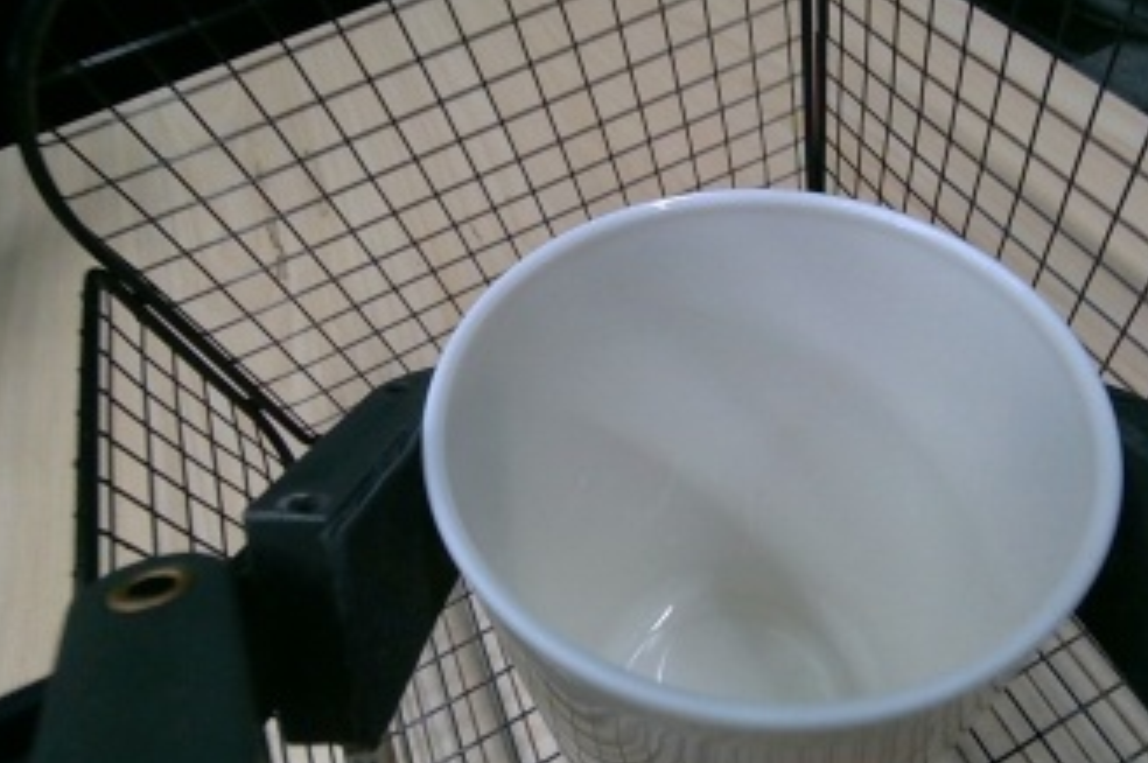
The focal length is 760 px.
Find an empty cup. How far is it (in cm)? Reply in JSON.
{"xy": [771, 474], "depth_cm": 11.9}
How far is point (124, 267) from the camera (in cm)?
18.8
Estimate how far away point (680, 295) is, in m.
0.09
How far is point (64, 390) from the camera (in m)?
0.30
